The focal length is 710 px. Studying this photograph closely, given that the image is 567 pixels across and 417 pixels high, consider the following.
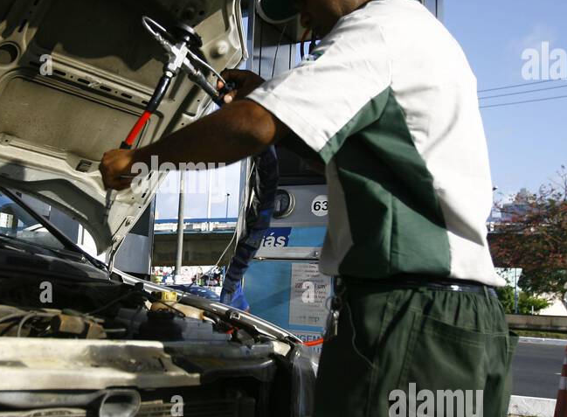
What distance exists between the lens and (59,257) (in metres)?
2.84

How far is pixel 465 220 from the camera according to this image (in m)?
1.65

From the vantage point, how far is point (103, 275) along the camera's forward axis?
2.77m

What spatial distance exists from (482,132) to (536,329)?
74.5ft

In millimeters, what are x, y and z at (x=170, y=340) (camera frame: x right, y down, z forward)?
(-352, 413, 2184)

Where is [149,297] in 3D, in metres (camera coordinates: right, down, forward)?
(-0.50, 0.33, 2.60)

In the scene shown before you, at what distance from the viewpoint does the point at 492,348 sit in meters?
1.62

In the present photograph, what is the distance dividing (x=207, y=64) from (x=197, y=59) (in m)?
0.05

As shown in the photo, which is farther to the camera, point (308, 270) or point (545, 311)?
point (545, 311)

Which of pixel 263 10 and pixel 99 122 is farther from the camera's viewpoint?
pixel 99 122

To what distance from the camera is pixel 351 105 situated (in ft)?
5.03

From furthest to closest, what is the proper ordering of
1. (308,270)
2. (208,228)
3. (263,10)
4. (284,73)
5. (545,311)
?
(545,311) > (208,228) > (308,270) > (263,10) > (284,73)

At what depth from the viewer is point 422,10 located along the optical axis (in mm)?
1794

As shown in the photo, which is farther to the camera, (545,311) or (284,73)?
(545,311)

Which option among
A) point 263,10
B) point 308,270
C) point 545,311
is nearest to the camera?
point 263,10

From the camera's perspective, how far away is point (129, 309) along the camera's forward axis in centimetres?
248

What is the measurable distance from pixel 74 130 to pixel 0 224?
20.9 inches

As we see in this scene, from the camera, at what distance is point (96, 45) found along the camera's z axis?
2870 millimetres

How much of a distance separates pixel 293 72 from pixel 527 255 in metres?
22.2

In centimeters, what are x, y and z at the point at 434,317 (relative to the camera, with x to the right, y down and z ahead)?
(31, 23, 154)

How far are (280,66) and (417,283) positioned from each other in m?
4.43

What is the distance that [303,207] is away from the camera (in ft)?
19.1

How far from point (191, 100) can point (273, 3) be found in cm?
104
